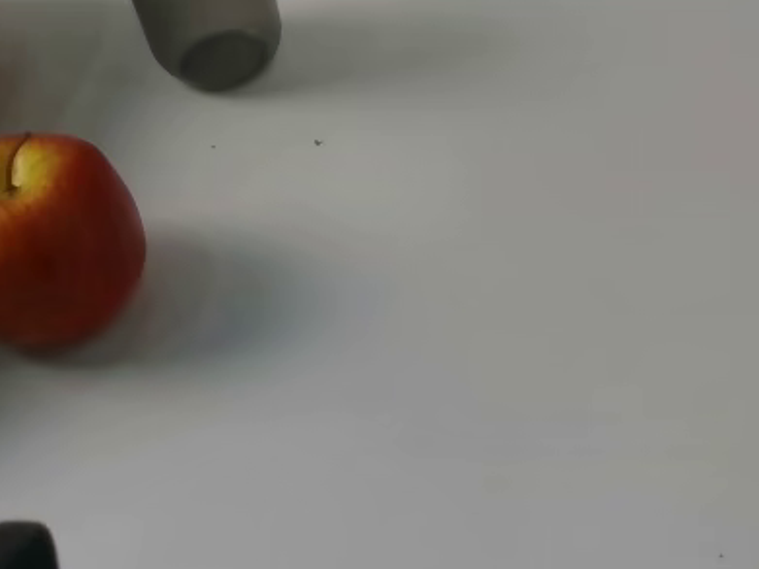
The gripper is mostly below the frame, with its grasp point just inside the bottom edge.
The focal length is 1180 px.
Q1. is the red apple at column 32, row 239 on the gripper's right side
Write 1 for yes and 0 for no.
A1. 0

